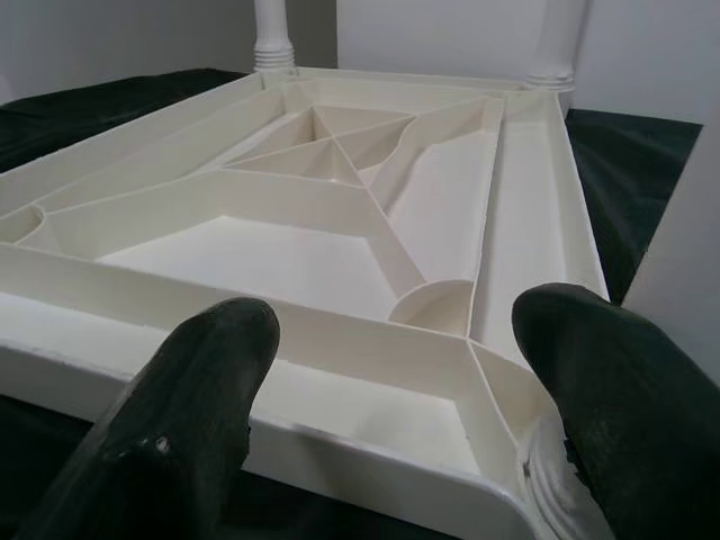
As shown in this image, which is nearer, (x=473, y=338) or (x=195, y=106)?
(x=473, y=338)

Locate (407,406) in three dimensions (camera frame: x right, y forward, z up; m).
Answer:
(0.016, 0.149, -0.045)

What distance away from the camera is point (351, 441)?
108mm

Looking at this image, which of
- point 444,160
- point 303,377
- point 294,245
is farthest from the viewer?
point 444,160

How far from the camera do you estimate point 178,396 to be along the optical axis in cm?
6.3

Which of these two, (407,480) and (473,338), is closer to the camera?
(407,480)

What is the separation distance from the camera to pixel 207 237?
242 millimetres

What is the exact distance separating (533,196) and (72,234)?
0.830 feet

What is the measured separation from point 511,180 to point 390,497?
24.4 cm

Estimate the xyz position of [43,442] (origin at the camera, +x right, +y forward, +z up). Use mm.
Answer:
(-97, 141, -54)

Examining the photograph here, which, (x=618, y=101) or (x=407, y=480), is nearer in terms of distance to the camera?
(x=407, y=480)

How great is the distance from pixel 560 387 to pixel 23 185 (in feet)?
0.930

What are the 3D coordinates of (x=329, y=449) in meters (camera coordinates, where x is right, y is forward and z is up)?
(-0.007, 0.110, -0.044)

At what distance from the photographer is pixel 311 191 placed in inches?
9.61

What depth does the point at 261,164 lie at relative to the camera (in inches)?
10.86

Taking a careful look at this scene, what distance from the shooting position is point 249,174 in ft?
0.819

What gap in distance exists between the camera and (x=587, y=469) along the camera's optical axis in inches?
3.10

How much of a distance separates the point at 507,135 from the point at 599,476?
0.363 meters

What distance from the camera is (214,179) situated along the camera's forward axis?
0.252 meters

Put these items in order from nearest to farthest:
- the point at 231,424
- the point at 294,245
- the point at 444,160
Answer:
the point at 231,424
the point at 294,245
the point at 444,160

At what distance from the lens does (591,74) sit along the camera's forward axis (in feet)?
1.464

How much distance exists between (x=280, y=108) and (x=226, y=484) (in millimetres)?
435

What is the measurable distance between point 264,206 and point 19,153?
8.85 inches
